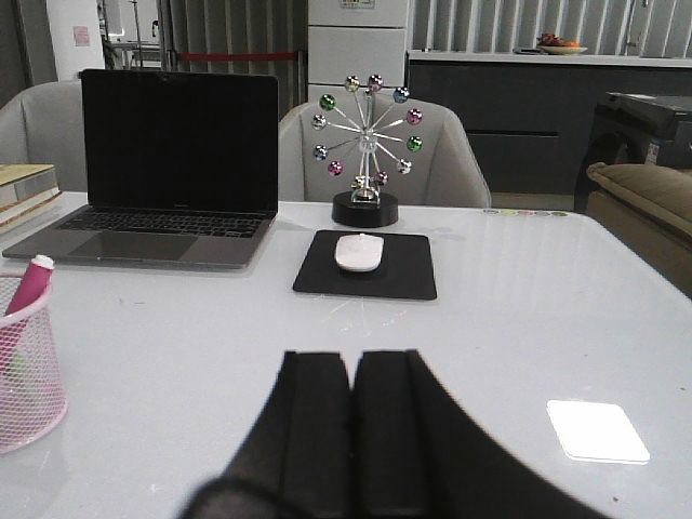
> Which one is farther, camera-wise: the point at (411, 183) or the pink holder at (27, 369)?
Looks like the point at (411, 183).
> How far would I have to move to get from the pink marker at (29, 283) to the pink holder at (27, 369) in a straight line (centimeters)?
Best guess: 5.7 centimeters.
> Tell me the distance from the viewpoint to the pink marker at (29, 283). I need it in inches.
Looks like 14.4 inches.
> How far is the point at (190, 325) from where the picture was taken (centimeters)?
Looks like 52.1 centimeters.
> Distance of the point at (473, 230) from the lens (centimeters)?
Maybe 79.4 centimeters.
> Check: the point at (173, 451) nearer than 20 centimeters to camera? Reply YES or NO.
NO.
